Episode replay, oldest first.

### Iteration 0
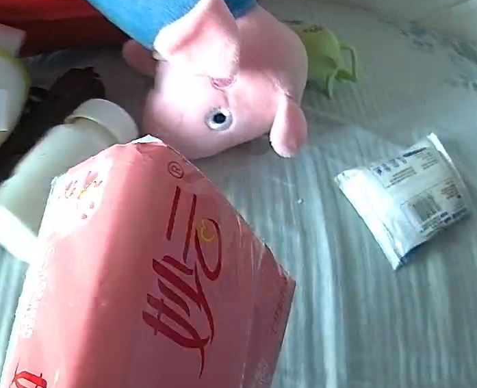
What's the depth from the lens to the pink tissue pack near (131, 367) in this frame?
7.6 cm

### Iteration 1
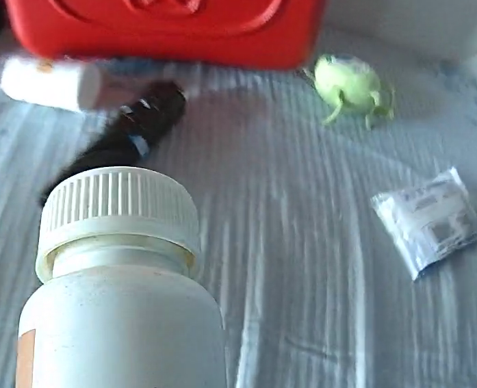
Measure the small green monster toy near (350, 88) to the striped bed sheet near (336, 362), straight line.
24.8 cm
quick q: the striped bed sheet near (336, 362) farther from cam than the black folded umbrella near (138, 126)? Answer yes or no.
no
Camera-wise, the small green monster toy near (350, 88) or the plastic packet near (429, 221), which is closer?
the plastic packet

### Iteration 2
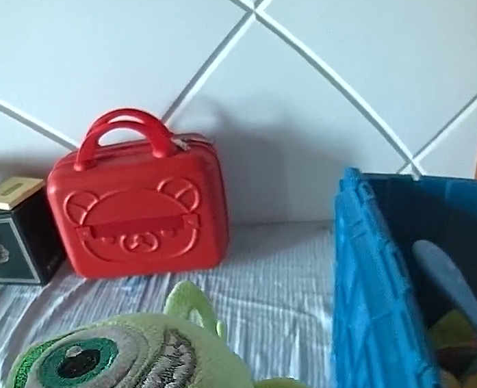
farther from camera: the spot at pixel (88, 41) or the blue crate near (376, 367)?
the spot at pixel (88, 41)
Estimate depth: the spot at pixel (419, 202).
44.5 cm
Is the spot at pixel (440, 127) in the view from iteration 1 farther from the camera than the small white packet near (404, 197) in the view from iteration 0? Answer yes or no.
yes
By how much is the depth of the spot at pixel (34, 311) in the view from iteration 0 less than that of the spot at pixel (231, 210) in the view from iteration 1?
23.9 cm
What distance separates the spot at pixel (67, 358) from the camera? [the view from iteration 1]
7.2 cm
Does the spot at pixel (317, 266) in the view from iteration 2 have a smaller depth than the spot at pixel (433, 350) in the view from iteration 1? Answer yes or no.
no
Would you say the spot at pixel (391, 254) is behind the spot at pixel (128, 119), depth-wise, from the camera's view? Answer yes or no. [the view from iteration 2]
no
